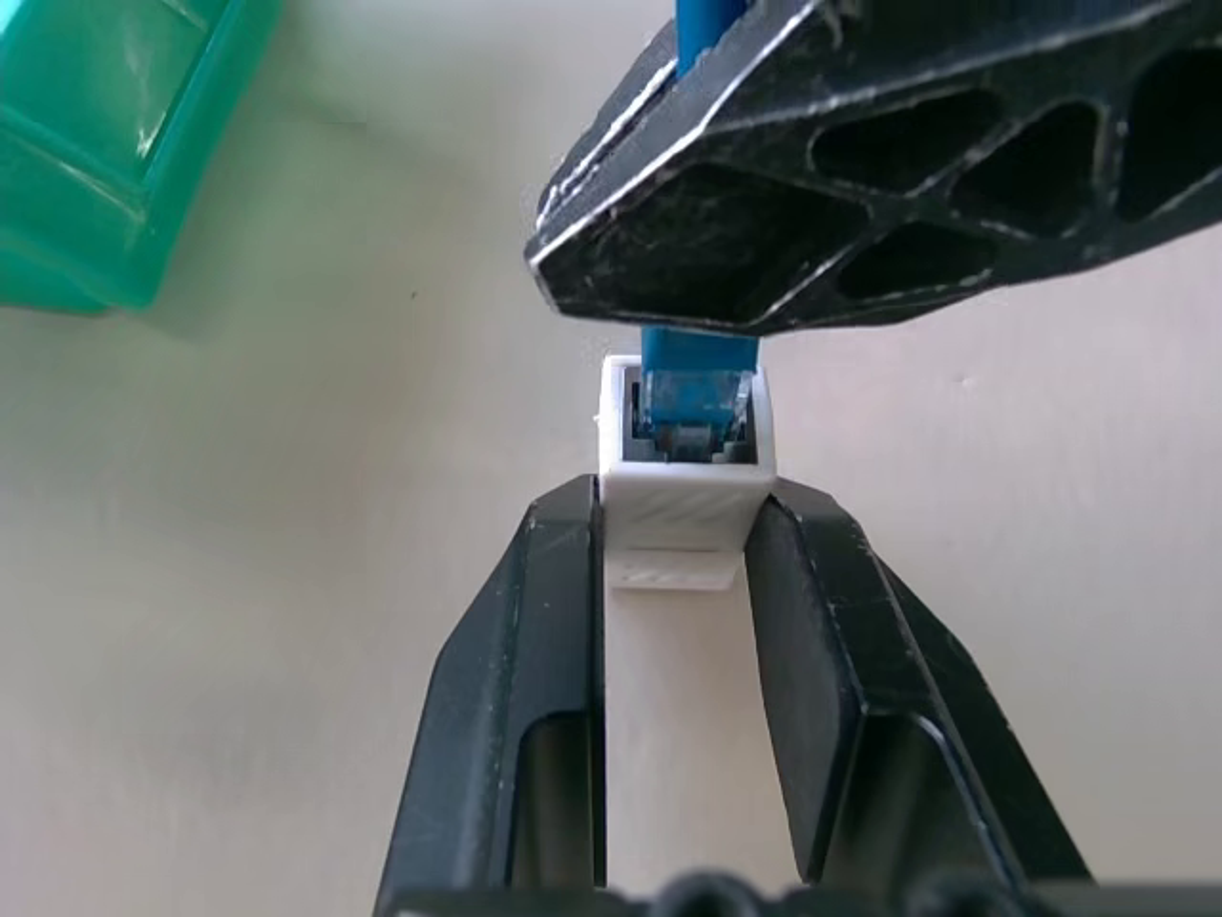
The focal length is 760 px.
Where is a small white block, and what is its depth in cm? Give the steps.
Position in the image: (676, 516)
Endpoints: (600, 472), (774, 472)
Size in the image = 774 - 600 = 174 px
Actual size ≈ 2.0 cm
Distance from the camera = focal length · actual size / size in the image = 760 · 2.0 / 174 = 8.7 cm
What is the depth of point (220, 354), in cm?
12.7
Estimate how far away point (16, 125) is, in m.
0.099
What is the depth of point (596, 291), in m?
0.062
